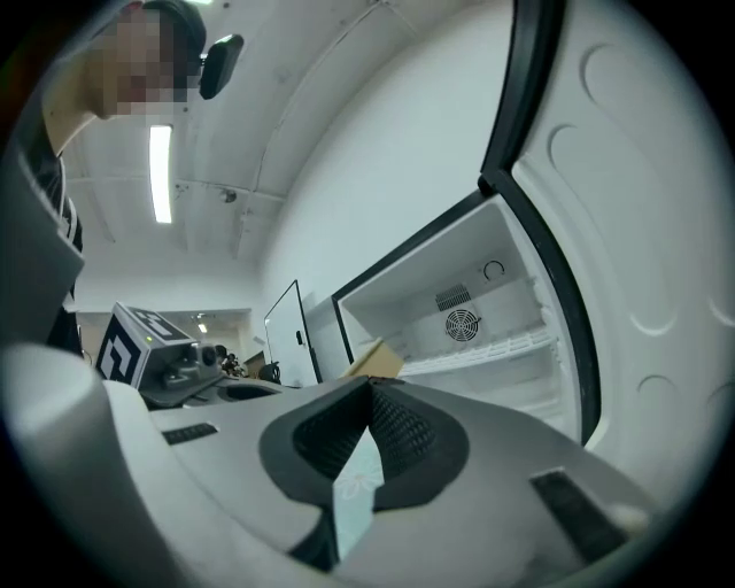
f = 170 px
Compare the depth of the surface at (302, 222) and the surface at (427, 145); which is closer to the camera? The surface at (427, 145) is closest.
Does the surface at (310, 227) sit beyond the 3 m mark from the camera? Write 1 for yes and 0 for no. 0
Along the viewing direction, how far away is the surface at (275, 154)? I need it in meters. I'd say 1.43 m.
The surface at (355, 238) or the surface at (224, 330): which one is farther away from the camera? The surface at (224, 330) is further.
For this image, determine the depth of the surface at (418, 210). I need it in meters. Around 0.76 m.
